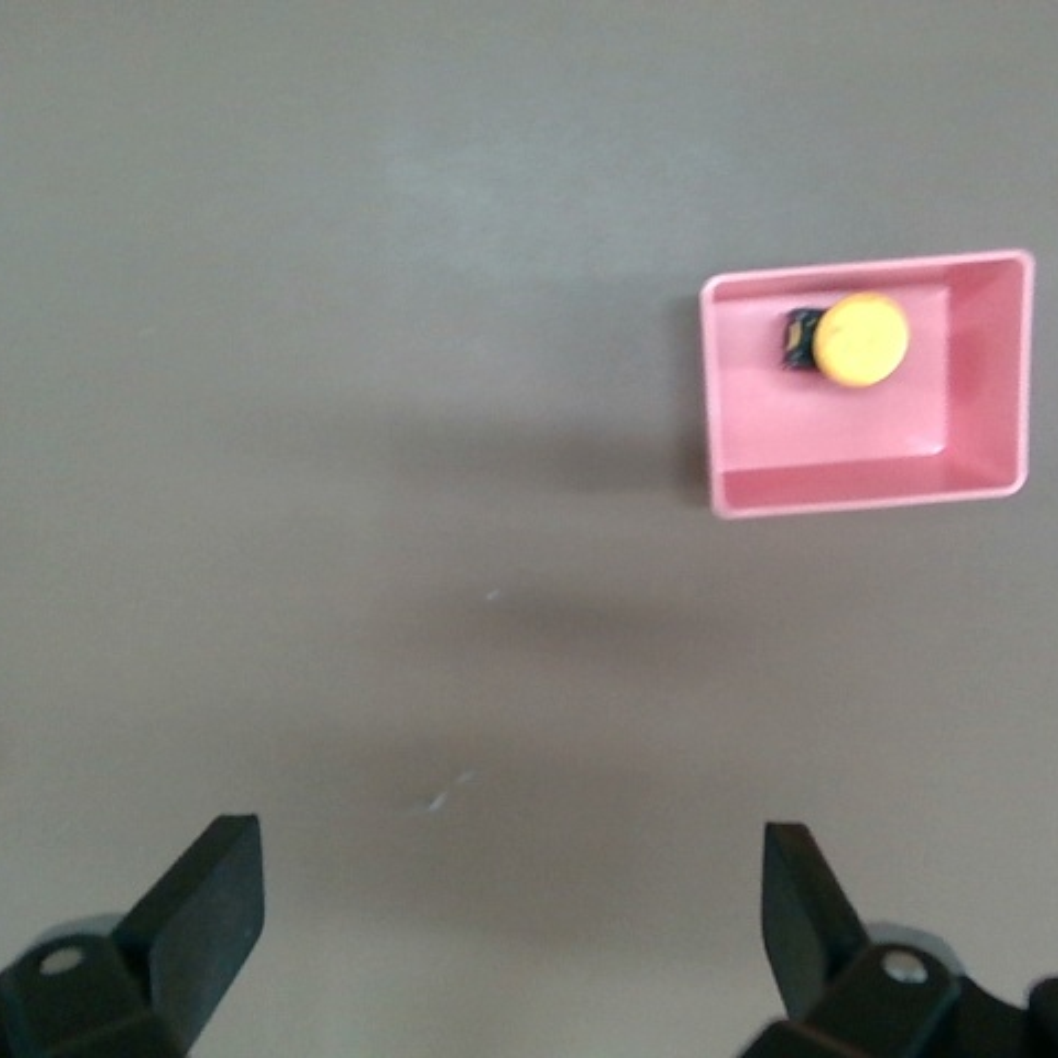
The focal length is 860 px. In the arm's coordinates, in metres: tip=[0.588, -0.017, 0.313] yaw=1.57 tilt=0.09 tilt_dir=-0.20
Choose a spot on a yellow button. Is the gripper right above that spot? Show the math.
Yellow button: at (862, 331)
Going straight down, the gripper lands at: (561, 524)
Error right in the image ≈ 0.133 m
Error up in the image ≈ 0.100 m
Image right, in the arm's axes = (cos(yaw), sin(yaw)) = (cos(1.57), sin(1.57)) = (0.001, 1.000)
Image up, in the arm's axes = (-sin(yaw), cos(yaw)) = (-1.000, 0.001)
Move = error right × image right + error up × image up = 0.133 × (0.001, 1.000) + 0.100 × (-1.000, 0.001) = (-0.100, 0.133) m
Target = tip + move = (0.588, -0.017) + (-0.100, 0.133) = (0.488, 0.116) m
Distance to move = √((-0.100)² + 0.133²) = 0.166 m
Lined up (within 0.02 m)? 0.166 ≥ 0.02, so no
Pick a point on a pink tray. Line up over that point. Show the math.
Pink tray: at (799, 441)
Going straight down, the gripper lands at: (561, 524)
Error right in the image ≈ 0.127 m
Error up in the image ≈ 0.044 m
Image right, in the arm's axes = (cos(yaw), sin(yaw)) = (cos(1.57), sin(1.57)) = (0.001, 1.000)
Image up, in the arm's axes = (-sin(yaw), cos(yaw)) = (-1.000, 0.001)
Move = error right × image right + error up × image up = 0.127 × (0.001, 1.000) + 0.044 × (-1.000, 0.001) = (-0.044, 0.127) m
Target = tip + move = (0.588, -0.017) + (-0.044, 0.127) = (0.544, 0.110) m
Distance to move = √((-0.044)² + 0.127²) = 0.134 m
Already lined up (within 0.02 m)? 0.134 ≥ 0.02, so no
